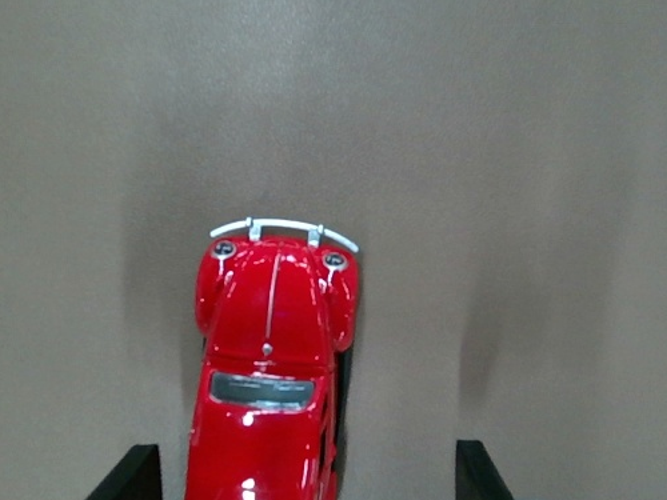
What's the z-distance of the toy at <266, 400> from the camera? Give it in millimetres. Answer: 131 millimetres.
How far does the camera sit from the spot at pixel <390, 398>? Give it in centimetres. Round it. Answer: 16 centimetres.
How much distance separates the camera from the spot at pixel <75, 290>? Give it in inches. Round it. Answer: 6 inches.
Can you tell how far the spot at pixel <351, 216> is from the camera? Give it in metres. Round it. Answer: 0.16 metres.
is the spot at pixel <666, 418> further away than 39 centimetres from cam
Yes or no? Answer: No.
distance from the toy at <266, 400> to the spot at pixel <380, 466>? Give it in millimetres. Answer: 58 millimetres.
